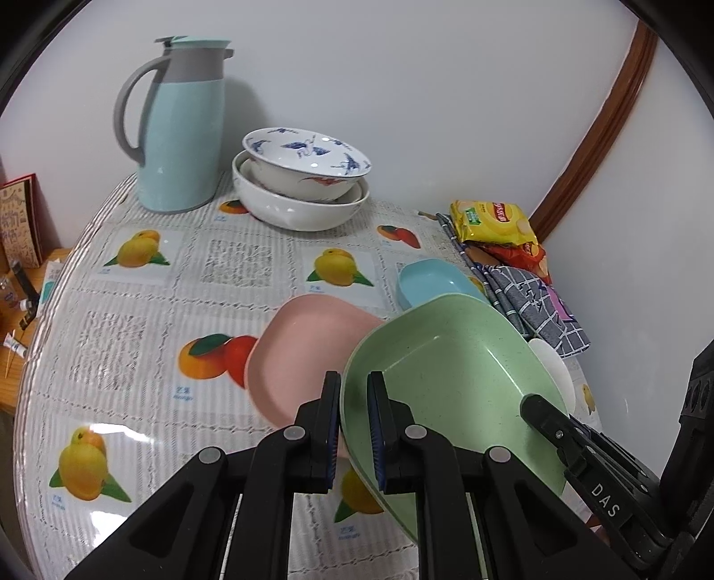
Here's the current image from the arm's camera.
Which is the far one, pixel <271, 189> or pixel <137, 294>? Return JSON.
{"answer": "pixel <271, 189>"}
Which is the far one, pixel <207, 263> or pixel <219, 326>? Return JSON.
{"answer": "pixel <207, 263>"}
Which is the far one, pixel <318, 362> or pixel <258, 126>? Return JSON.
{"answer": "pixel <258, 126>"}
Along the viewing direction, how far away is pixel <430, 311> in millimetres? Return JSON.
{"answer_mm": 151}
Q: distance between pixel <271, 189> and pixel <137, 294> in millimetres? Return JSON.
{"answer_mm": 199}
